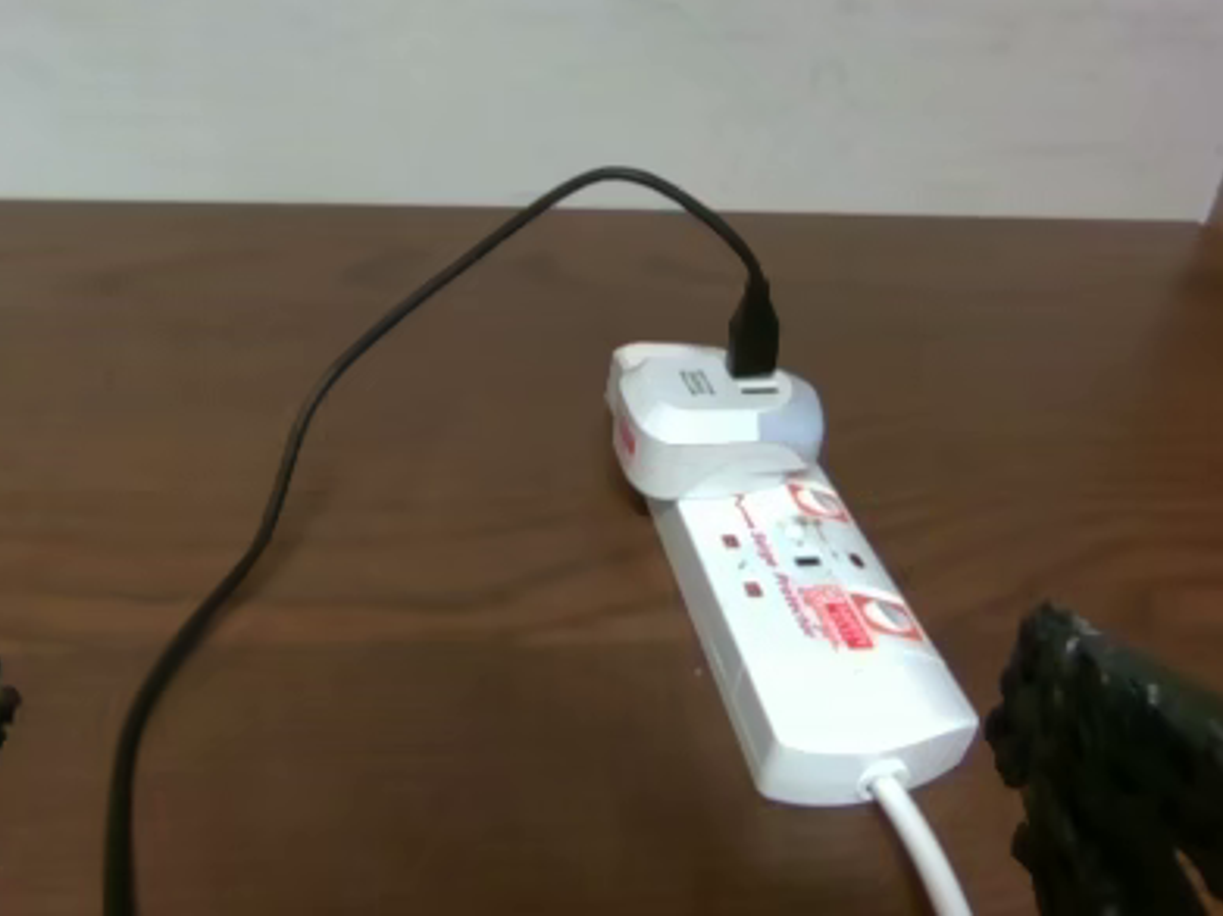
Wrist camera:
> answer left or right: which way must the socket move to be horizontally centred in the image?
left
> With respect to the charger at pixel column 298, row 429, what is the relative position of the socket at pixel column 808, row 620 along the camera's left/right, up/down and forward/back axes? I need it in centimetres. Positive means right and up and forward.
(16.6, -4.9, -9.7)
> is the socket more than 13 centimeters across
Nope
